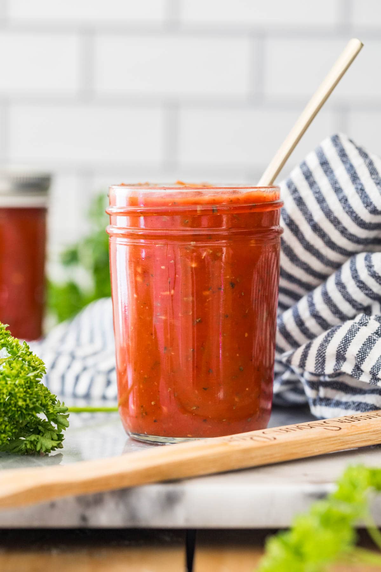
Not the length, the width: how wide is the glass mason jar @ column 194, row 308 in inches? -> Somewhere near 2.6 inches.
how long is the thing, the jar rim @ column 190, row 198
[inches] -> Somewhere around 2.7 inches.
The parsley stem @ column 92, row 409: how wide in inches? -> 0.1 inches
Whats the length of the glass mason jar @ column 194, row 308
[inches] -> Best guess, 4.1 inches.
Work out how far the parsley stem @ column 92, row 409 is from the camera's viewpoint. [inches] -> Close to 20.3 inches.
